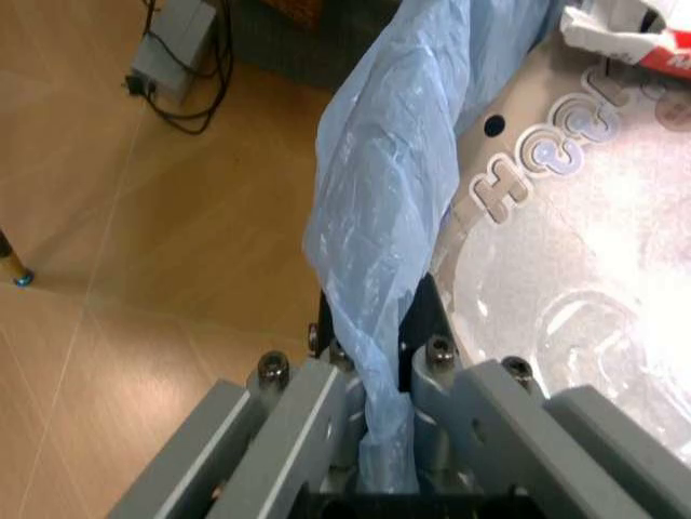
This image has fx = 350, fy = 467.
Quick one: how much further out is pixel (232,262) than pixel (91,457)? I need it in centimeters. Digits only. 17.9
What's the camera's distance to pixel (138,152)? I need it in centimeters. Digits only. 90.0
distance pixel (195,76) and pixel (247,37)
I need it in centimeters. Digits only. 16.9
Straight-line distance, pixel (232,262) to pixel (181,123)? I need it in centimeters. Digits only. 32.9
